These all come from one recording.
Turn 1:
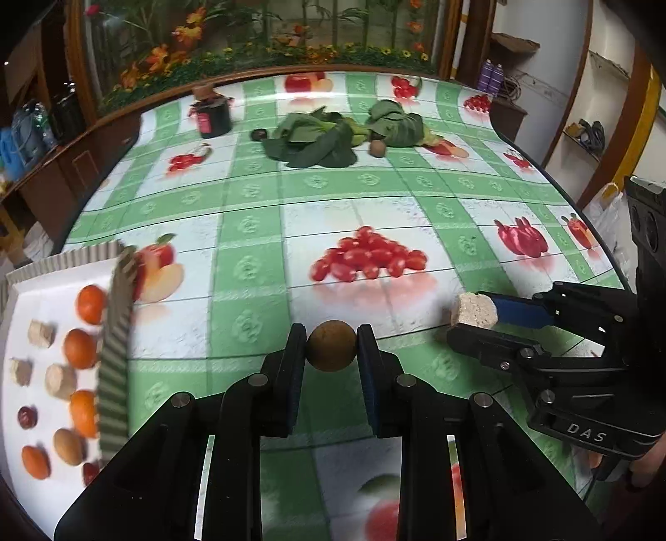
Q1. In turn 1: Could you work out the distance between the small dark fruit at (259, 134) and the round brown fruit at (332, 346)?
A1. 32 centimetres.

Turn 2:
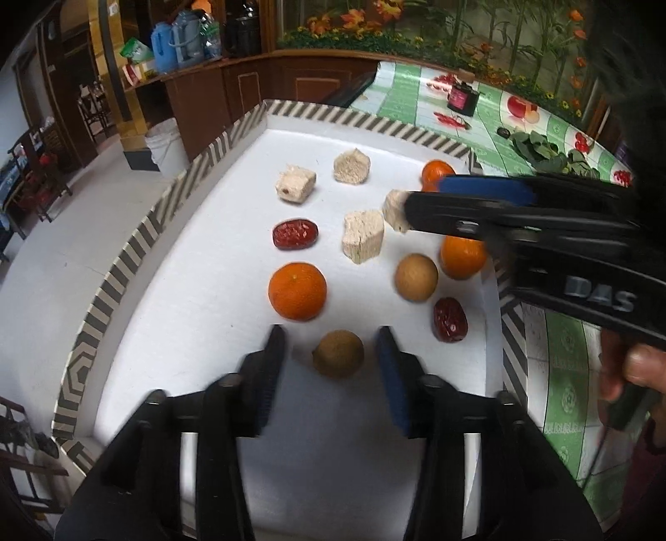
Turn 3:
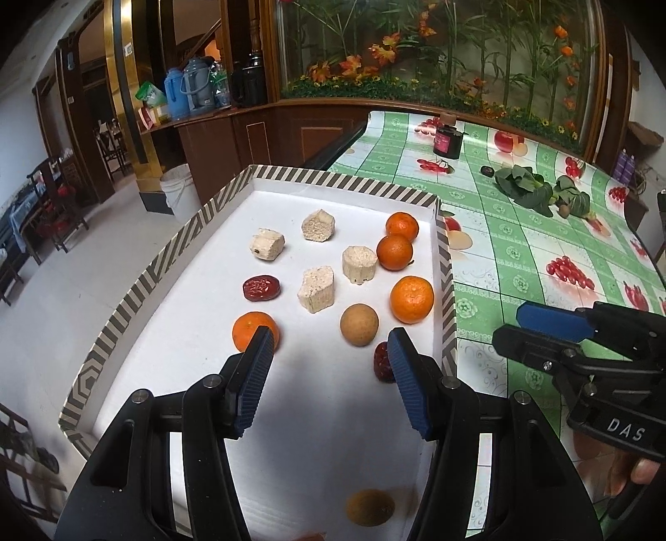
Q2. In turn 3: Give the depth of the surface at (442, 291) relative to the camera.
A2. 18 centimetres.

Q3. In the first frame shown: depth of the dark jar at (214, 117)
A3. 31 centimetres.

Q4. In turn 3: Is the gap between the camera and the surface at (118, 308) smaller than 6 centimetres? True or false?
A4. False.

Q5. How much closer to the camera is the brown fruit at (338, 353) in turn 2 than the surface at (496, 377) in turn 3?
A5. 3 centimetres.

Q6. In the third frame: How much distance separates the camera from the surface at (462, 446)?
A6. 5 centimetres.

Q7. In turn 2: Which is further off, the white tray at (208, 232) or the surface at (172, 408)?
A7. The white tray at (208, 232).

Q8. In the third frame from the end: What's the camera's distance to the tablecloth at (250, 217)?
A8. 22 centimetres.

